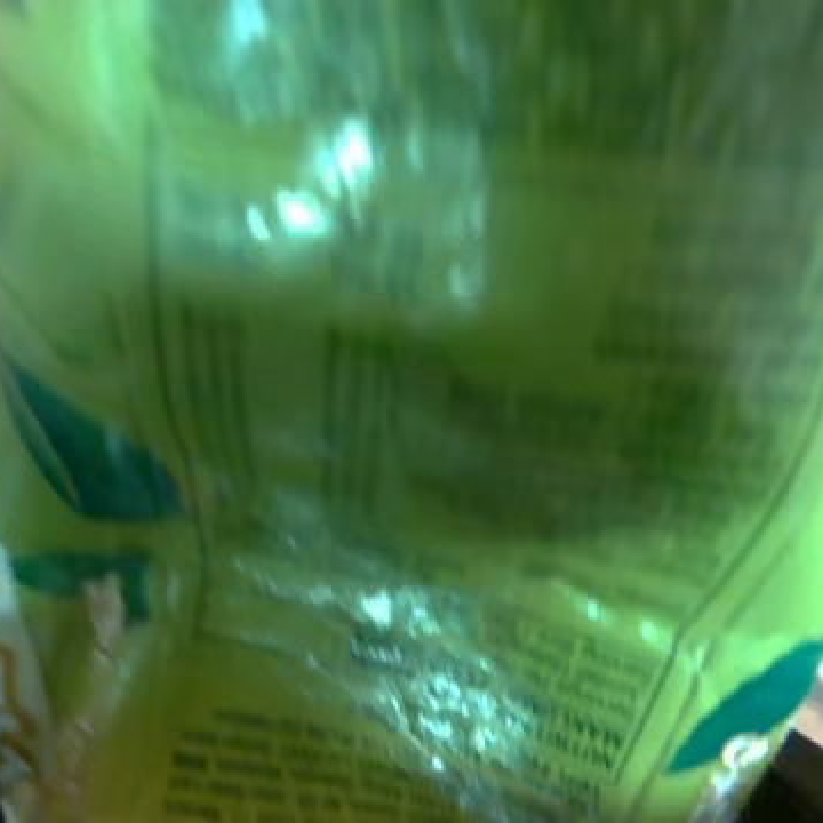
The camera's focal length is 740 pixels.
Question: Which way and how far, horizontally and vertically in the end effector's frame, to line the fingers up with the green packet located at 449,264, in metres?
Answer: 0.012 m right, then 0.052 m up

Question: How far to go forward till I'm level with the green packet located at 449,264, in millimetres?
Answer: 8 mm

